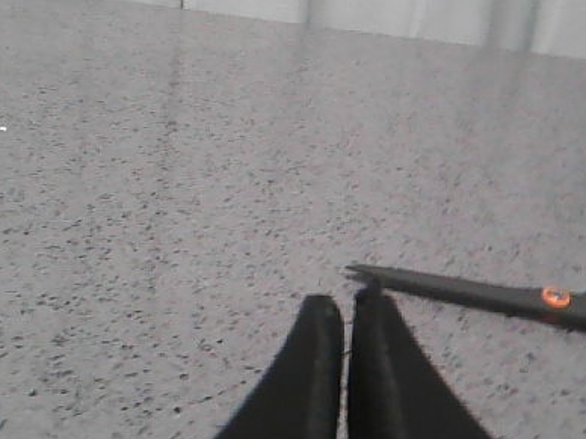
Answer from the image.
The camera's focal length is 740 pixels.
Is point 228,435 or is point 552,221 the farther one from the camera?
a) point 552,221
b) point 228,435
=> a)
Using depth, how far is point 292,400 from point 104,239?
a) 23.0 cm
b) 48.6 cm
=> a)
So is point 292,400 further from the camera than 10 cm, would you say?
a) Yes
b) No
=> b)
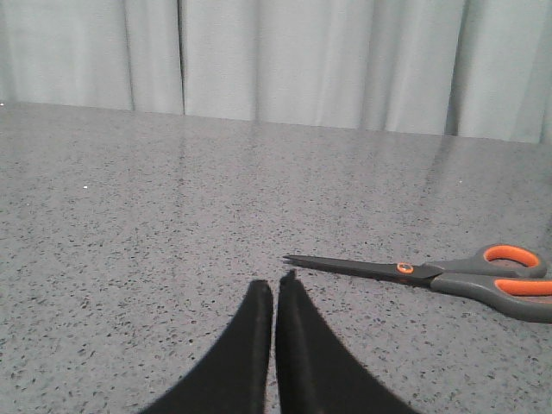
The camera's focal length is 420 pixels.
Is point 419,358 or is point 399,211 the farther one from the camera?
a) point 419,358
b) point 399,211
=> b)
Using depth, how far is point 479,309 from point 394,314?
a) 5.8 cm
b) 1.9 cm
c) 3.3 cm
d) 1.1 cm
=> a)
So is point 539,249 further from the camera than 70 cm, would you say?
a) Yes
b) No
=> b)
